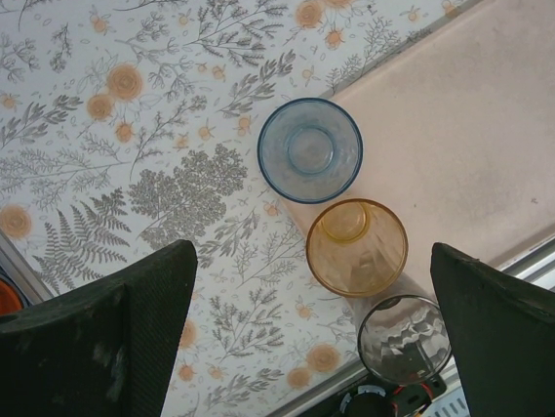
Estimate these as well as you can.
**What left-right shift would put the TCP in line with the pale pink tray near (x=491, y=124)?**
right by 0.204 m

**What is the depth gap between the gripper fingertips and the pale pink tray, along the approach direction only?**
0.268 m

